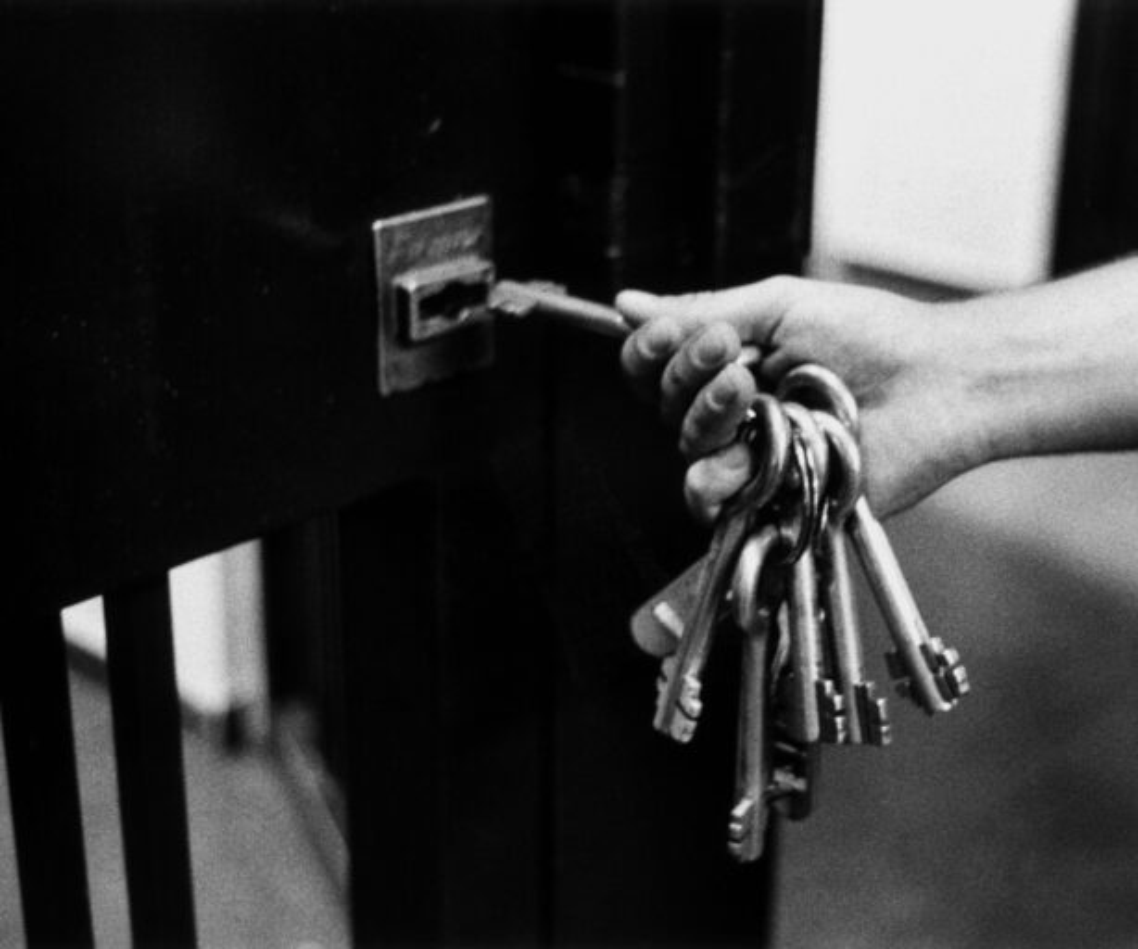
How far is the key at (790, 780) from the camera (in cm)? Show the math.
Opposite edges: (794, 741), (793, 821)
Actual size ≈ 2.8 cm
Size in the image = √((794 - 793)² + (821 - 741)²) = 80 px
Focal length ≈ 1620 px
Distance from the camera = focal length · actual size / size in the image = 1620 · 2.8 / 80 = 56.7 cm
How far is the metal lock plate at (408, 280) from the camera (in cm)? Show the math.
Opposite edges: (432, 206), (437, 382)
Actual size ≈ 7.0 cm
Size in the image = √((437 - 432)² + (382 - 206)²) = 176 px
Distance from the camera = focal length · actual size / size in the image = 1620 · 7.0 / 176 = 64.4 cm
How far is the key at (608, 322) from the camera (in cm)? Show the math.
Opposite edges: (490, 290), (757, 348)
Actual size ≈ 10.5 cm
Size in the image = √((757 - 490)² + (348 - 290)²) = 273 px
Distance from the camera = focal length · actual size / size in the image = 1620 · 10.5 / 273 = 62.3 cm
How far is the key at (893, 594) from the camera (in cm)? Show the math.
Opposite edges: (848, 527), (954, 707)
Actual size ≈ 7.0 cm
Size in the image = √((954 - 848)² + (707 - 527)²) = 209 px
Distance from the camera = focal length · actual size / size in the image = 1620 · 7.0 / 209 = 54.3 cm
